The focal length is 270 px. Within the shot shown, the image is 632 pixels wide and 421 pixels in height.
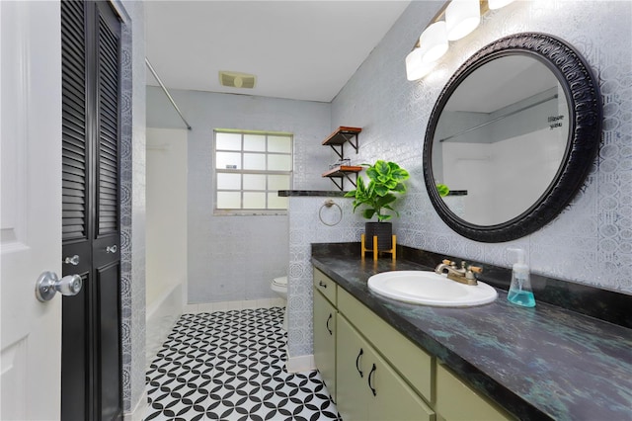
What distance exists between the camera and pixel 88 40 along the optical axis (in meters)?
1.07

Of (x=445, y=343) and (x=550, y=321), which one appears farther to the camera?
(x=550, y=321)

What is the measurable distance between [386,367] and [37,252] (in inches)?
39.1

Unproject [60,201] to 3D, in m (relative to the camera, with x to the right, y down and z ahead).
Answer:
(-0.60, -0.02, 0.64)

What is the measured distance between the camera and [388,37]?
6.61 feet

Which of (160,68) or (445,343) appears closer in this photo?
(445,343)

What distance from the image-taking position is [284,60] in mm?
2422

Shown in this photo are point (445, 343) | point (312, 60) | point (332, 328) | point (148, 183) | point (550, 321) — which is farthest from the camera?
point (148, 183)

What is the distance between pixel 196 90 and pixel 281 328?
8.72 ft

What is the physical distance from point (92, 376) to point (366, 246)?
1.50m

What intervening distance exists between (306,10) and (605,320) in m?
2.16

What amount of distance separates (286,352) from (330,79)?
8.28 ft

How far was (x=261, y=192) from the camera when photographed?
10.8 feet

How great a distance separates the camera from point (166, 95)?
2676mm

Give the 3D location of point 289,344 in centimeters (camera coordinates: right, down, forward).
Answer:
(-18, 93, 189)

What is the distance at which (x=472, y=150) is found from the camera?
4.27 ft

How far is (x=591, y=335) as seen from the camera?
0.69m

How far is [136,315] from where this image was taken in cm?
146

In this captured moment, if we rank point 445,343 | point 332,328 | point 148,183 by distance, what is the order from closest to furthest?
1. point 445,343
2. point 332,328
3. point 148,183

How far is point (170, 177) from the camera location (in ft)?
9.68

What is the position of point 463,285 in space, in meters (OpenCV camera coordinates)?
(0.59, 0.30, 1.09)

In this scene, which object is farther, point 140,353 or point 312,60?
point 312,60

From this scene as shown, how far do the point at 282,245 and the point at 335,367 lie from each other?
6.09 feet
